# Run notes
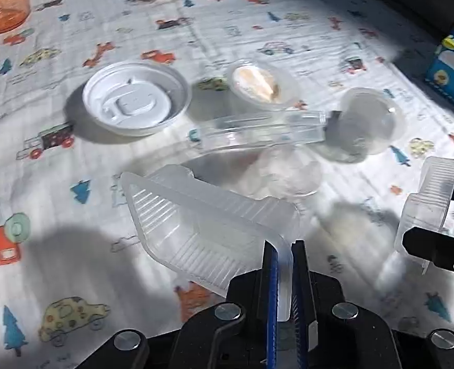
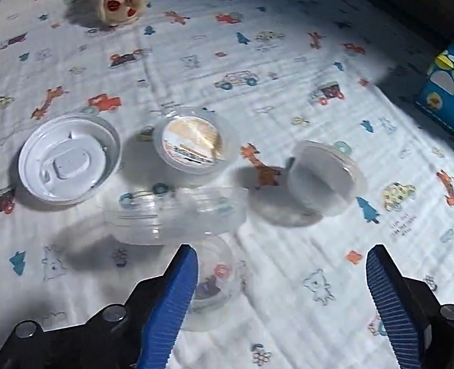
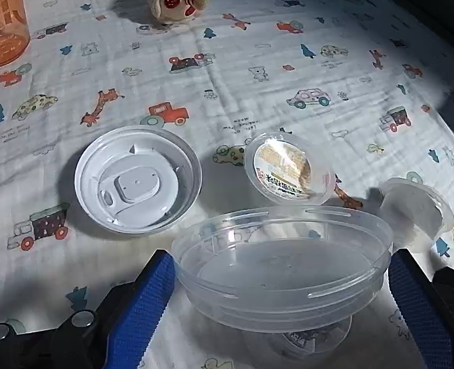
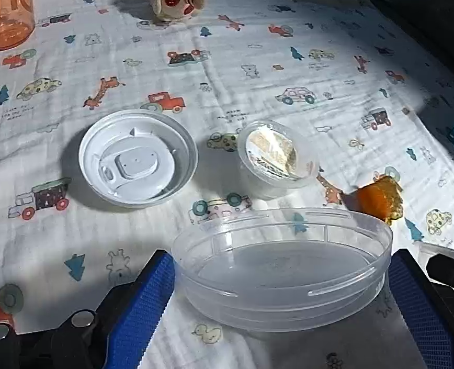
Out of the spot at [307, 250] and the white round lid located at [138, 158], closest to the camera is the spot at [307, 250].
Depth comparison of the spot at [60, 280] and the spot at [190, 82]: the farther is the spot at [190, 82].
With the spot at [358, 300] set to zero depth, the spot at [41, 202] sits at 12 centimeters.
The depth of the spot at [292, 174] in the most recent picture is 26 centimeters.
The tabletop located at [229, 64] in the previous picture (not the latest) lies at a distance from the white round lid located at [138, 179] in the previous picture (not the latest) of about 18 centimeters.
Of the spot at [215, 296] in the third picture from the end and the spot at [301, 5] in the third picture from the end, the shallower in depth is the spot at [215, 296] in the third picture from the end.
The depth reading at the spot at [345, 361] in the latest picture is 19 centimeters.
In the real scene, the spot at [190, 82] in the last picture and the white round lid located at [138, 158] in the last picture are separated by 12 centimeters, point to point.
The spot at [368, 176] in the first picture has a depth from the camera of 27 centimeters.
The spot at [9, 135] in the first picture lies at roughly 23 centimeters from the camera.
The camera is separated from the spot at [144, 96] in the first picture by 28 centimeters.
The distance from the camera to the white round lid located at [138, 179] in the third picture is 24 centimeters.
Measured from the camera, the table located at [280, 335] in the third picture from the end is 20 centimeters away.
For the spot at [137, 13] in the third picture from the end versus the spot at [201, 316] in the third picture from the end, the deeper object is the spot at [137, 13] in the third picture from the end.
